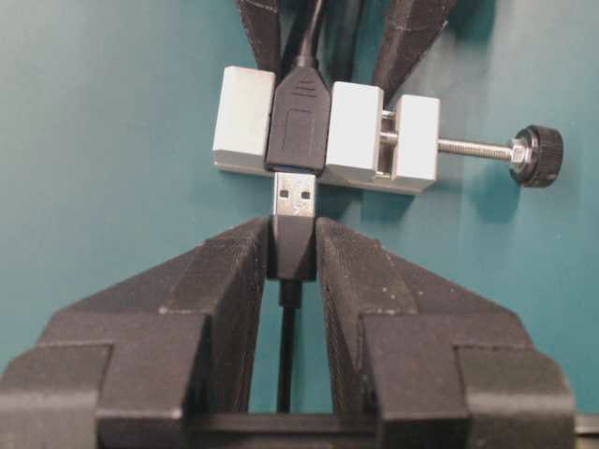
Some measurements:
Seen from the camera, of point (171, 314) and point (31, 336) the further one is point (31, 336).
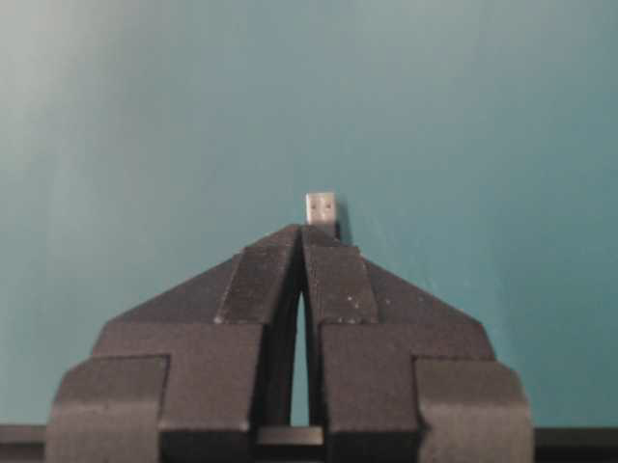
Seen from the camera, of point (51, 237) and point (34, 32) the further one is point (34, 32).
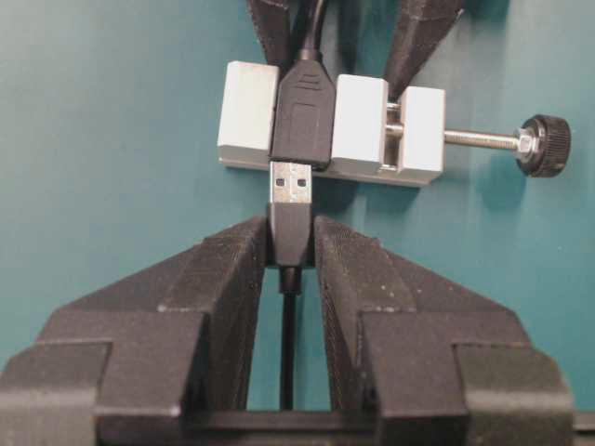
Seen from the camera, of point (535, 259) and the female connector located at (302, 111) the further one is point (535, 259).
